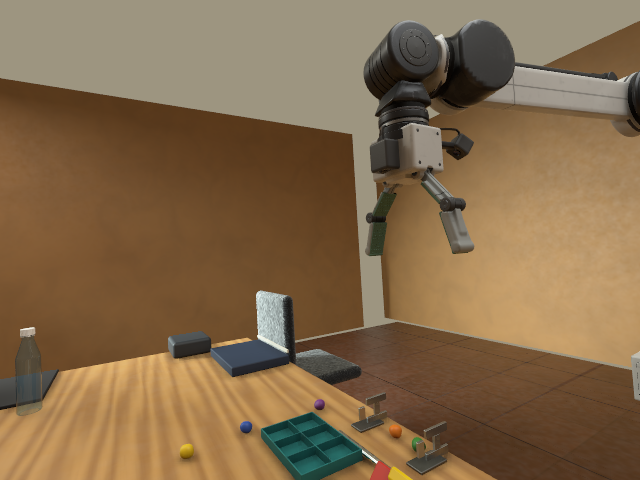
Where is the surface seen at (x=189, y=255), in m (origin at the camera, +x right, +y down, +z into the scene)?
(-1.535, 0.182, 4.005)

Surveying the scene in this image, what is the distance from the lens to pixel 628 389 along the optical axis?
8.522 ft

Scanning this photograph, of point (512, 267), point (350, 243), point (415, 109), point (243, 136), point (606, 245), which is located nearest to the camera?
point (415, 109)

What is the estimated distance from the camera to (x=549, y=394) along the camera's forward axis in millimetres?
2589

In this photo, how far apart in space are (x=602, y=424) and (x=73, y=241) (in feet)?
15.115

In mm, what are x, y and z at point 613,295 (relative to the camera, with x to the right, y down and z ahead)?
(2693, 509, 3125)

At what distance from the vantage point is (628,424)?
211.7 centimetres

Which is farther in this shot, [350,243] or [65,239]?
[350,243]

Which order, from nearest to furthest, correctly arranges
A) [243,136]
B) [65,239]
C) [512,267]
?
1. [65,239]
2. [512,267]
3. [243,136]

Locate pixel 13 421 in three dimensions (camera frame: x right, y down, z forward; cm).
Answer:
(-84.0, 49.8, 93.4)

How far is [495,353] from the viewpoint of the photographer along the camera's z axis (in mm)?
3618

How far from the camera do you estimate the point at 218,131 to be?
427.0 centimetres

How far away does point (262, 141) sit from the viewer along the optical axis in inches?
179.69

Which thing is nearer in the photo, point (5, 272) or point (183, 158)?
point (5, 272)

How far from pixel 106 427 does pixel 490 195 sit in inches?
169.00

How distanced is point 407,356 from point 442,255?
1.682 m

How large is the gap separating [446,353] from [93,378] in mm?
3386

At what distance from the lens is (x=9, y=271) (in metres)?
3.186

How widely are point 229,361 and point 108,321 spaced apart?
9.858ft

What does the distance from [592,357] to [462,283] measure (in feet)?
5.020

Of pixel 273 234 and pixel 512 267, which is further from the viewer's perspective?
pixel 273 234

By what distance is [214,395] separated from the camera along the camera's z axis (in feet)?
3.390

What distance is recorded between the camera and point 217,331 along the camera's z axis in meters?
4.116
